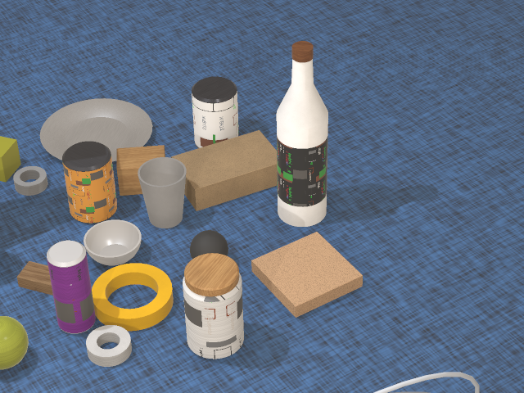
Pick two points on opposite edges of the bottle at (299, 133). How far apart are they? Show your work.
True size: about 7.4 cm
Endpoints: (277, 133), (327, 133)
Size in pixels = 327 - 277 = 50 px
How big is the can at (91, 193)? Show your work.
True size: about 12.6 cm
Endpoints: (84, 142), (96, 223)
Size in pixels = sqrt((96 - 84)^2 + (223 - 142)^2) = 82 px
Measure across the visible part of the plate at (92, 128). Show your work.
True size: about 18.8 cm
Endpoints: (41, 128), (151, 130)
Size in pixels = sqrt((151 - 41)^2 + (130 - 128)^2) = 110 px
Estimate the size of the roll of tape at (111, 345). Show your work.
True size: about 6.1 cm
Endpoints: (86, 345), (131, 345)
Size in pixels = 131 - 86 = 45 px
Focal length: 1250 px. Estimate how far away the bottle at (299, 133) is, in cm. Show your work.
Depth = focal length * true size / size in pixels = 1250 * 7.4 / 50 = 185.0 cm
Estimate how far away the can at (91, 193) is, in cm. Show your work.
Depth = focal length * true size / size in pixels = 1250 * 12.6 / 82 = 192.1 cm
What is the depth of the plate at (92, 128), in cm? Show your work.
Depth = focal length * true size / size in pixels = 1250 * 18.8 / 110 = 213.6 cm
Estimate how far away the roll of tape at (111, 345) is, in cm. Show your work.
Depth = focal length * true size / size in pixels = 1250 * 6.1 / 45 = 169.4 cm
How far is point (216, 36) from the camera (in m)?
2.344
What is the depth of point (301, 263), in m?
1.813
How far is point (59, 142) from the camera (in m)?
2.076
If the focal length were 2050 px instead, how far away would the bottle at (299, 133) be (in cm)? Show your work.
Depth = focal length * true size / size in pixels = 2050 * 7.4 / 50 = 303.4 cm
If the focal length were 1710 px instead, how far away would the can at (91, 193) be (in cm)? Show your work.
Depth = focal length * true size / size in pixels = 1710 * 12.6 / 82 = 262.8 cm
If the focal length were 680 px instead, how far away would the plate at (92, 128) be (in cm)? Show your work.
Depth = focal length * true size / size in pixels = 680 * 18.8 / 110 = 116.2 cm
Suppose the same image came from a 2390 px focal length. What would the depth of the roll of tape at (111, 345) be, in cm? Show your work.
Depth = focal length * true size / size in pixels = 2390 * 6.1 / 45 = 324.0 cm
